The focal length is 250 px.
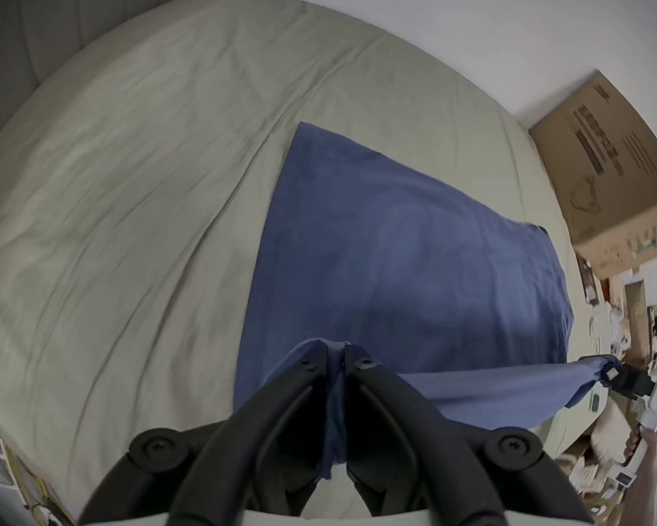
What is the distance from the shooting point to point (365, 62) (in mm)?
398

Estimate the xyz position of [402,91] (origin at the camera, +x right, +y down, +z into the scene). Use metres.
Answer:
(0.146, -0.342, 0.397)

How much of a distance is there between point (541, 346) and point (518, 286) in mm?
125

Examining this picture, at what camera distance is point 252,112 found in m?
0.259

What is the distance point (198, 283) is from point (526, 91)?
1216 mm

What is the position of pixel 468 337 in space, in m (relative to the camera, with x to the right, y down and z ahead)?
(0.167, 0.092, 0.258)

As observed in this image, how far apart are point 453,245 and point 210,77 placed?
0.417m

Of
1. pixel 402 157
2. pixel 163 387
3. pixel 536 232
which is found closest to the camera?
pixel 163 387

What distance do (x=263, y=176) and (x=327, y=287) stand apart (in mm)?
130

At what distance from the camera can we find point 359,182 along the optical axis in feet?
0.897

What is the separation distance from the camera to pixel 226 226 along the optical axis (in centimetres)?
20.9

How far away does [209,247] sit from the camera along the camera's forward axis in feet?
0.653

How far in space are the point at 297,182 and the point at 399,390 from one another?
0.727 ft

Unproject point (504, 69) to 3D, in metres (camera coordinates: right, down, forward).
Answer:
(0.661, -0.714, 0.563)

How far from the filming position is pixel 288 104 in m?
0.281

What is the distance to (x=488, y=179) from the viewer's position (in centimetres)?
39.5

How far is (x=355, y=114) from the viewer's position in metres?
0.318

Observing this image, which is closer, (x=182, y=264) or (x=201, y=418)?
(x=201, y=418)

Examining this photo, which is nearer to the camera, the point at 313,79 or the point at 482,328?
the point at 482,328

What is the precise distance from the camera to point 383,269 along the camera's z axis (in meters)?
0.248

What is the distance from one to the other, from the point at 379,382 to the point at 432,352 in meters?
0.190

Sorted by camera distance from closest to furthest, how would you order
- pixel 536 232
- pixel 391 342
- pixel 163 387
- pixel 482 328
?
pixel 163 387 < pixel 391 342 < pixel 482 328 < pixel 536 232

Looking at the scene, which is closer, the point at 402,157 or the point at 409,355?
the point at 409,355
